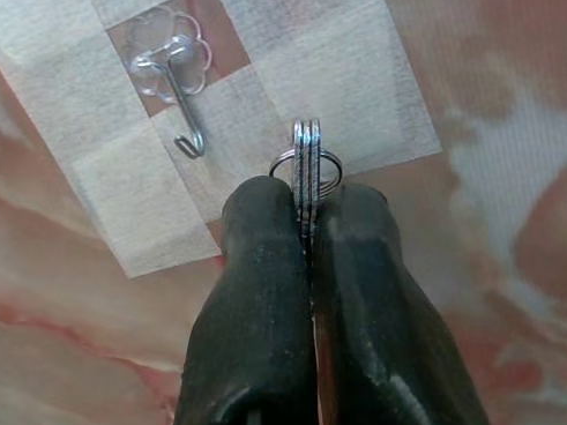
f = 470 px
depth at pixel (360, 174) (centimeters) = 12
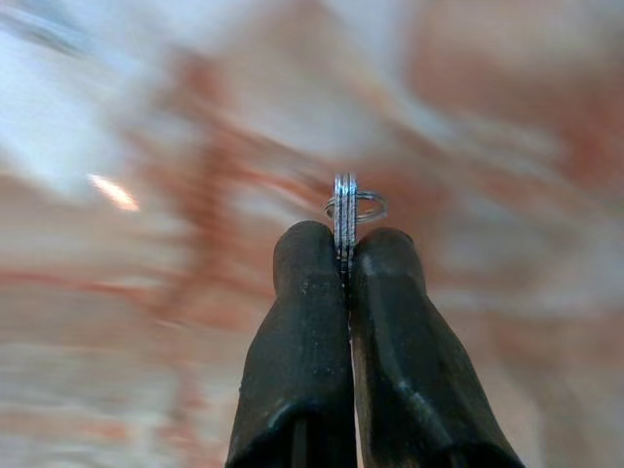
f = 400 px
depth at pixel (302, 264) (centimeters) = 8
